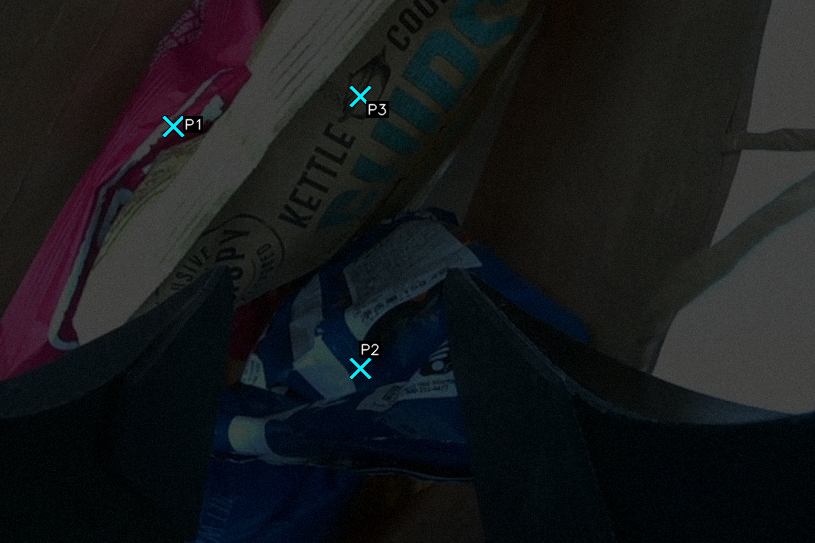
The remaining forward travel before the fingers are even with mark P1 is 0.09m.
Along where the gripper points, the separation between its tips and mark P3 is 0.06m.
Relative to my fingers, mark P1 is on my left.
